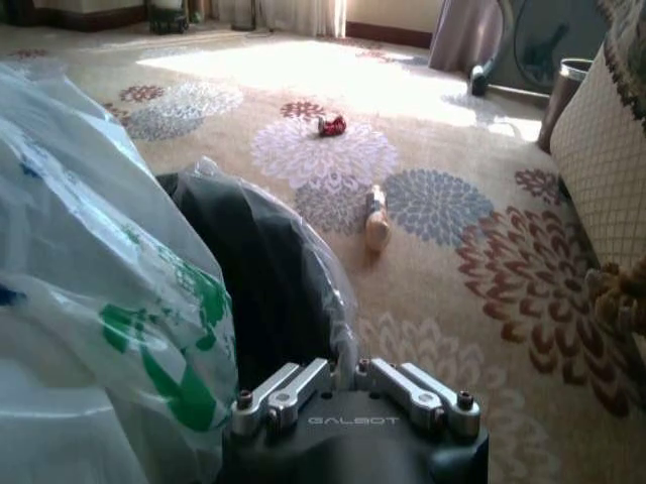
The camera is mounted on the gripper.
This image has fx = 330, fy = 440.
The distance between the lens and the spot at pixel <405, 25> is two hundred seventy-two centimetres.
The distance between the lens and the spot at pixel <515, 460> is fifty-one centimetres.
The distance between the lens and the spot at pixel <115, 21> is two hundred fifty-nine centimetres.
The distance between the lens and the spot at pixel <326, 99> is one hundred sixty-six centimetres.
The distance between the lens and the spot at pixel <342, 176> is one hundred twelve centimetres.
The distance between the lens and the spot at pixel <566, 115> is one hundred eight centimetres.
